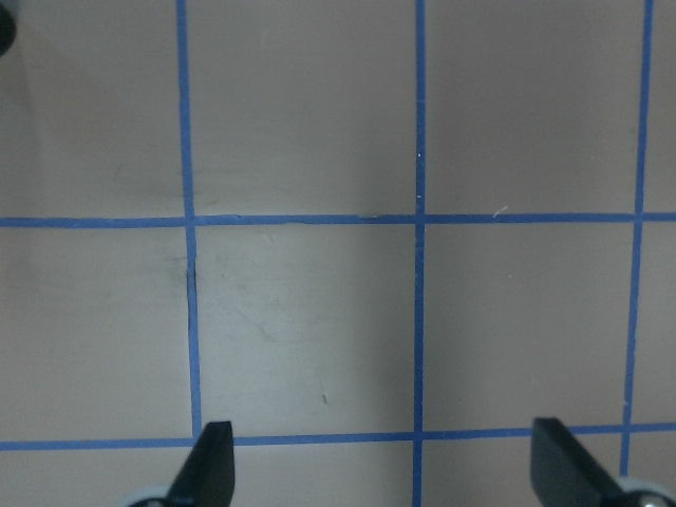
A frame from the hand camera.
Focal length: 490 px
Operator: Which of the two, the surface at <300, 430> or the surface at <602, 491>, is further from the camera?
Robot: surface at <300, 430>
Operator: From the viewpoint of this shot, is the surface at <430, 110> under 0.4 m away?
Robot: No.
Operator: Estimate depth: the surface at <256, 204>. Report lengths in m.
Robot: 0.508
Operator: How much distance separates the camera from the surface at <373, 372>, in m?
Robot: 0.532
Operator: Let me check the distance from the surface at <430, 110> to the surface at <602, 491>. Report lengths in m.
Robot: 0.449
